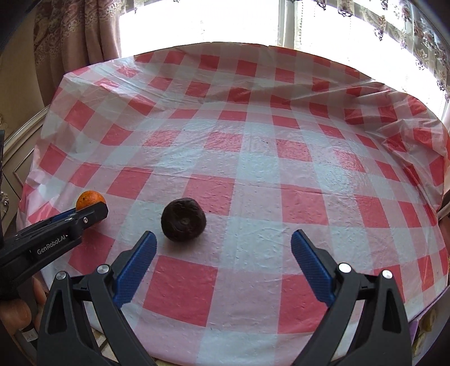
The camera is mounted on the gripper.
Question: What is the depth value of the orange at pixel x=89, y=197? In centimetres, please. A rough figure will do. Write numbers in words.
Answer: Fifteen centimetres.

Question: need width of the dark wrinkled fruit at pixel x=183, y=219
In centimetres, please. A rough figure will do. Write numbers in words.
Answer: Four centimetres.

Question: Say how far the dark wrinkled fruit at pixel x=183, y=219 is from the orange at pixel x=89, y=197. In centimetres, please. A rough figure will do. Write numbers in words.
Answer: Eleven centimetres.

